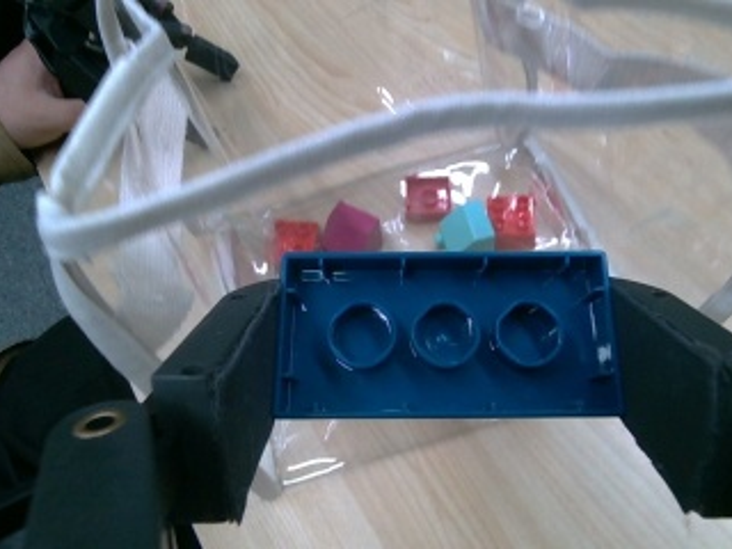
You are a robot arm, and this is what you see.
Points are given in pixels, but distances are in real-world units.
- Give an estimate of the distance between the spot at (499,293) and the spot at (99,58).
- approx. 36.6 cm
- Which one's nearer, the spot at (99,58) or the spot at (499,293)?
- the spot at (499,293)
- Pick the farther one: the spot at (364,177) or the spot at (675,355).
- the spot at (364,177)
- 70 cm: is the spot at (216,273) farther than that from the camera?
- no
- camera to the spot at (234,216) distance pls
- approx. 37.3 cm
